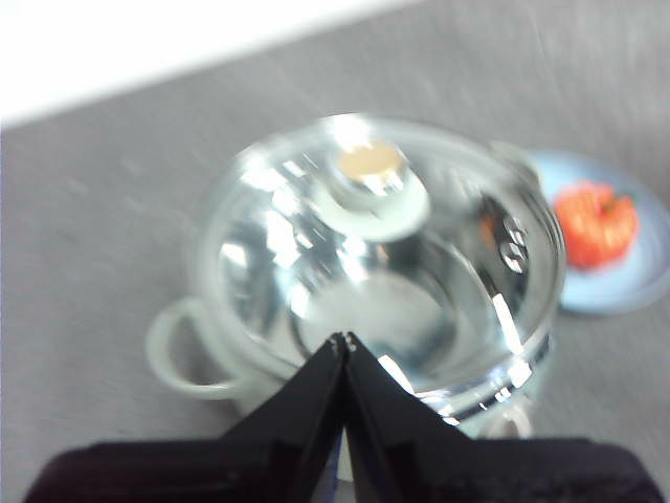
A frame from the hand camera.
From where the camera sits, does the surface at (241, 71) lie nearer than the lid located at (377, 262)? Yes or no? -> No.
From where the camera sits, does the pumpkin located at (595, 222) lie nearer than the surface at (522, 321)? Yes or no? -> No.
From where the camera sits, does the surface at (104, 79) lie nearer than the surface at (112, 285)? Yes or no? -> No.
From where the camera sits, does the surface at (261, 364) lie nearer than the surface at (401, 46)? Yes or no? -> Yes.
